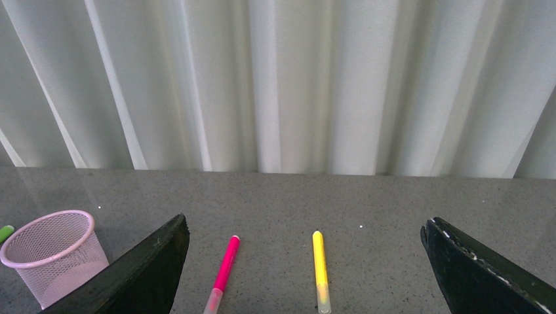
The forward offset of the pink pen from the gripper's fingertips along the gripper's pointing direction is sixteen centimetres.
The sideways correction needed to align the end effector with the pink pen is nine centimetres to the left.
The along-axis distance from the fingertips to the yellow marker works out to fifteen centimetres.
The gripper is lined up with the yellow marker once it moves four centimetres to the right and twenty-five centimetres down.
